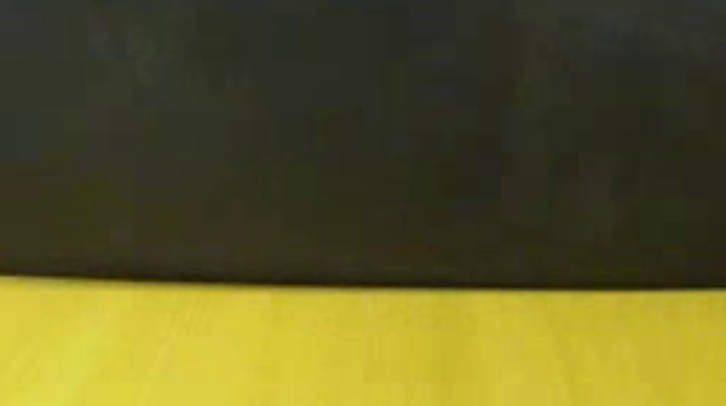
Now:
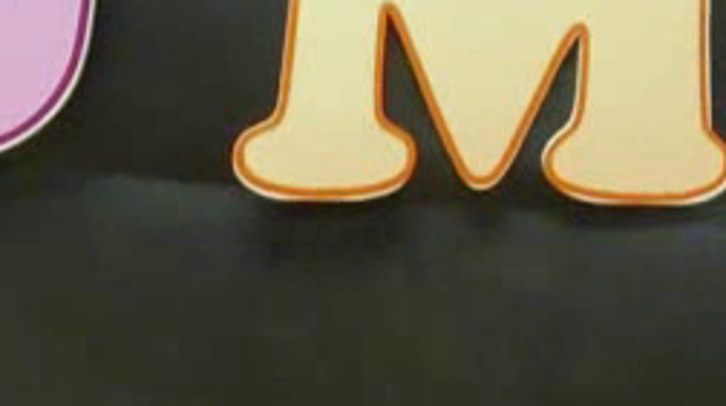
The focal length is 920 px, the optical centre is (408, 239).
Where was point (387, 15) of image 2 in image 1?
out of view
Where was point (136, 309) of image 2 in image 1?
out of view
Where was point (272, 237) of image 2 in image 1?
out of view
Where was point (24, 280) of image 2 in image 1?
out of view
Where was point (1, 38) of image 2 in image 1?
out of view
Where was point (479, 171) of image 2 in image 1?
out of view
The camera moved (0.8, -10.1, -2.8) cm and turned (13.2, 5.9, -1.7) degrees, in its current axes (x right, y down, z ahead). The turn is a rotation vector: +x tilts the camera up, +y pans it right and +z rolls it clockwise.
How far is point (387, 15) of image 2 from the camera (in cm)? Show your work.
In image 1: out of view, so can't triangulate
Estimated depth ≈ 57.0 cm
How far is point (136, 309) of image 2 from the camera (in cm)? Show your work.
In image 1: out of view, so can't triangulate
Estimated depth ≈ 57.6 cm
